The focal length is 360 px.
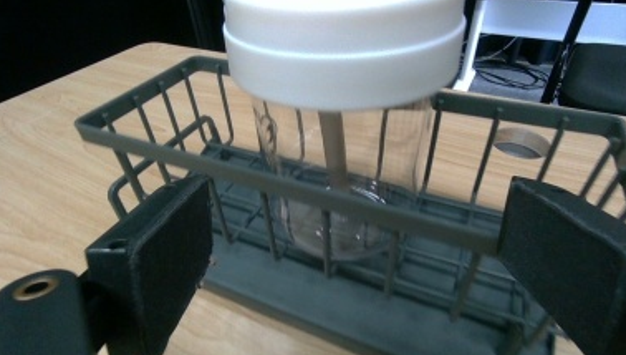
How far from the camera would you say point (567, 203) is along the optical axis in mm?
73

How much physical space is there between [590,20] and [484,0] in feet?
1.283

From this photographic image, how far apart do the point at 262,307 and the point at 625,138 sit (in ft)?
0.598

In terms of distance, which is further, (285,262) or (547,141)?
(547,141)

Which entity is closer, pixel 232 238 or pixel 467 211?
pixel 467 211

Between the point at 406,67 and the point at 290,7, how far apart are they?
0.115 feet

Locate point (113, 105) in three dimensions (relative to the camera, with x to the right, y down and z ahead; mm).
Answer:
(-101, -37, 184)

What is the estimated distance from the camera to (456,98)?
0.585ft

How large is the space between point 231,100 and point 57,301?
37.1 cm

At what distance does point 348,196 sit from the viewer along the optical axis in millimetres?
121

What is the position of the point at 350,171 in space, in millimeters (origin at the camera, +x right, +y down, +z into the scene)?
(13, -2, 124)

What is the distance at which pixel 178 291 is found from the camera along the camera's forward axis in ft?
0.248

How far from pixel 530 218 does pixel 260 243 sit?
0.525 feet

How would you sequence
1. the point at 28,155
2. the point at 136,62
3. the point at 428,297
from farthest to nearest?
the point at 136,62
the point at 28,155
the point at 428,297

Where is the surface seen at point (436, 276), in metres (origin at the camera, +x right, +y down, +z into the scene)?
(0.063, 0.051, 0.183)

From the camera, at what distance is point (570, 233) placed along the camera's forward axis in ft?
0.224

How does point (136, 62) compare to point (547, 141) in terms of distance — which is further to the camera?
point (136, 62)

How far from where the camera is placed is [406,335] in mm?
171

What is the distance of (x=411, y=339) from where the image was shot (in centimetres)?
17.0

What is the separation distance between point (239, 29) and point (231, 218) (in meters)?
0.141

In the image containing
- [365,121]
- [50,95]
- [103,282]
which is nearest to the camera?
[103,282]

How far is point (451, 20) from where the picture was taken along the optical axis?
0.339 ft

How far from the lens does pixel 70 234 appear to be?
0.257m
